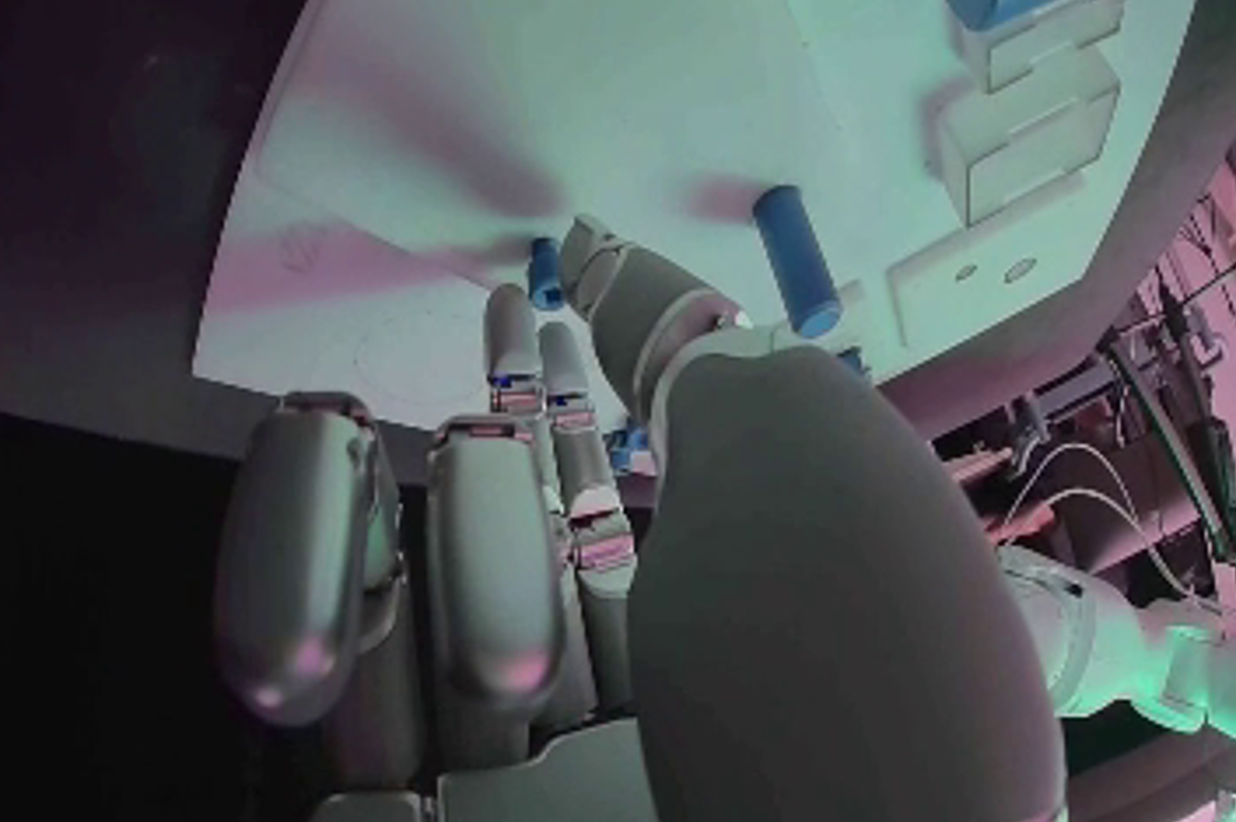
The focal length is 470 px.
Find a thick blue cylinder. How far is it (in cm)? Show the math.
Position in the image: (796, 264)
Edges: (770, 193), (823, 331)
Apparent span = sqrt((823 - 770)^2 + (331 - 193)^2) = 148 px
Physical span: about 4.0 cm
Distance from the camera = focal length * physical span / apparent span = 470 * 4.0 / 148 = 12.7 cm
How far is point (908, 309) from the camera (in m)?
0.250
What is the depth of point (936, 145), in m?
0.149
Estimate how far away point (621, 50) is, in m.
0.098
